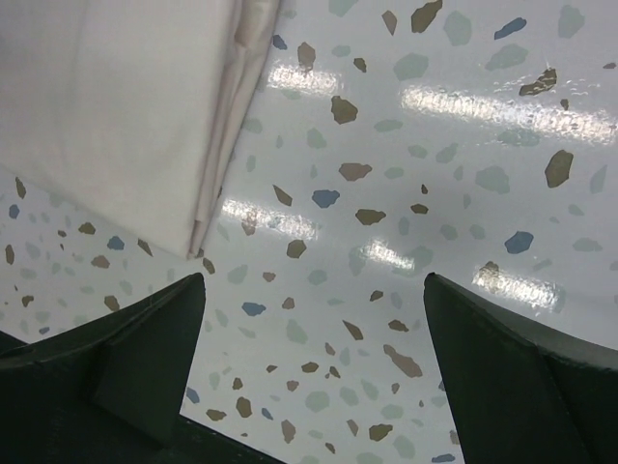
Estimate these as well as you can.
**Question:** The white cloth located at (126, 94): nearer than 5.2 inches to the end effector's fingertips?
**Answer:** no

